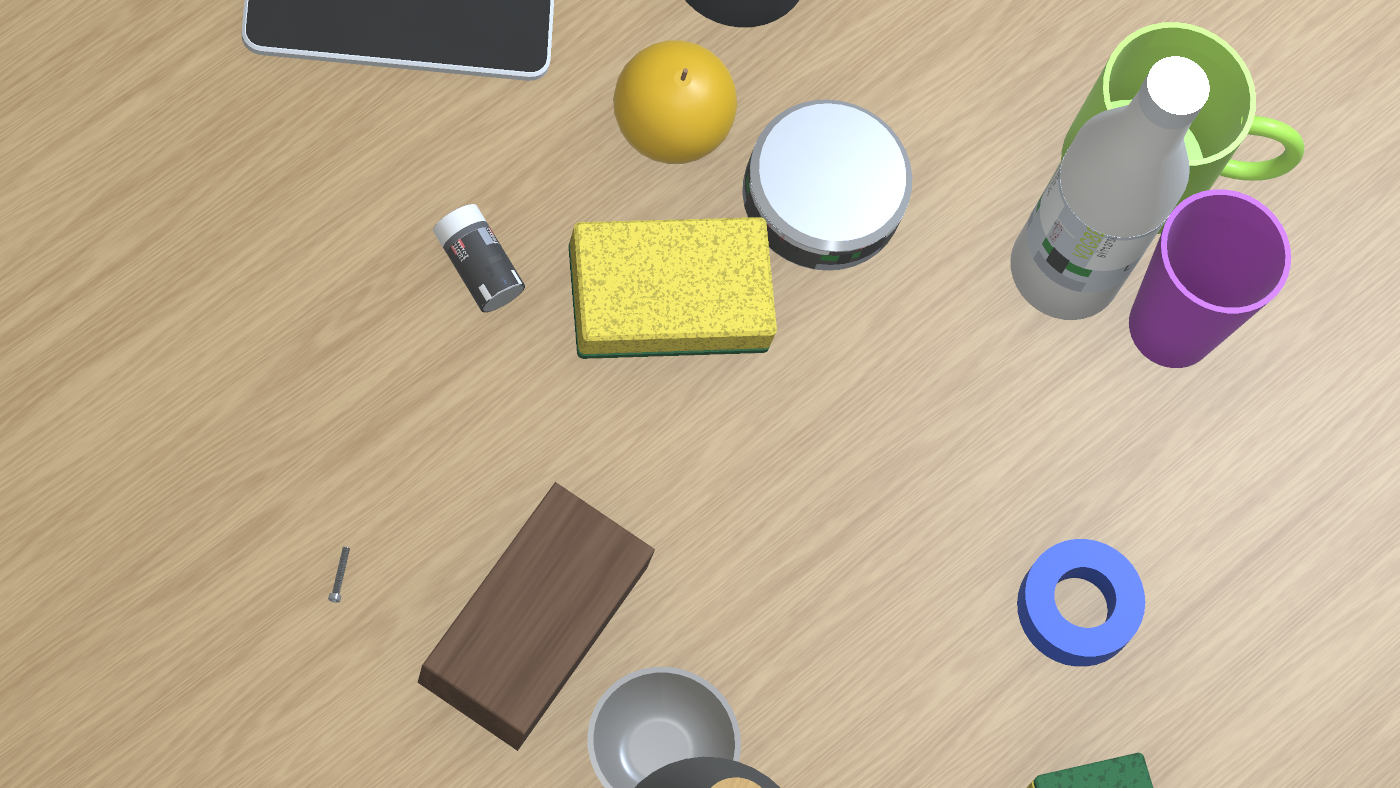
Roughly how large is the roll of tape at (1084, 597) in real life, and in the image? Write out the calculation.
Real size ≈ 6.6 cm
Endpoints: (1043, 653), (1119, 552)
Size in the image = √((1119 - 1043)² + (653 - 552)²) = 126 px
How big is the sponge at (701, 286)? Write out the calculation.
Real size ≈ 10.3 cm
Endpoints: (572, 290), (772, 284)
Size in the image = √((772 - 572)² + (290 - 284)²) = 200 px
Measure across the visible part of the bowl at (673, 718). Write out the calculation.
Real size ≈ 7.2 cm
Endpoints: (588, 740), (729, 705)
Size in the image = √((729 - 588)² + (740 - 705)²) = 145 px
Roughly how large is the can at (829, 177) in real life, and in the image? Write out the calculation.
Real size ≈ 8.9 cm
Endpoints: (792, 262), (861, 107)
Size in the image = √((861 - 792)² + (262 - 107)²) = 170 px
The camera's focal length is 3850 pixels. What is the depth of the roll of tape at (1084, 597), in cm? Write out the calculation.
Distance = focal length · real size / size in the image = 3850 · 6.6 / 126 = 201.7 cm
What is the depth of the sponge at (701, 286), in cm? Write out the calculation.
Distance = focal length · real size / size in the image = 3850 · 10.3 / 200 = 198.3 cm
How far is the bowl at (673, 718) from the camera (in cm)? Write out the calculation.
Distance = focal length · real size / size in the image = 3850 · 7.2 / 145 = 191.2 cm
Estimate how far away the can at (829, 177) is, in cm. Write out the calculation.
Distance = focal length · real size / size in the image = 3850 · 8.9 / 170 = 201.6 cm
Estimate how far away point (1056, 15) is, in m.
2.074
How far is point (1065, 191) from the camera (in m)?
1.906
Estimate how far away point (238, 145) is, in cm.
198.2
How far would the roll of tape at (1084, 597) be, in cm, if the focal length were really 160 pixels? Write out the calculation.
Distance = focal length · real size / size in the image = 160 · 6.6 / 126 = 8.4 cm
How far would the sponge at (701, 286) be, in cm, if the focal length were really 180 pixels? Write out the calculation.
Distance = focal length · real size / size in the image = 180 · 10.3 / 200 = 9.3 cm
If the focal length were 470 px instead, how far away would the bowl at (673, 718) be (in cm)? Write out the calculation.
Distance = focal length · real size / size in the image = 470 · 7.2 / 145 = 23.3 cm
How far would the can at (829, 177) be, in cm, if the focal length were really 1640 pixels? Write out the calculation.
Distance = focal length · real size / size in the image = 1640 · 8.9 / 170 = 85.9 cm
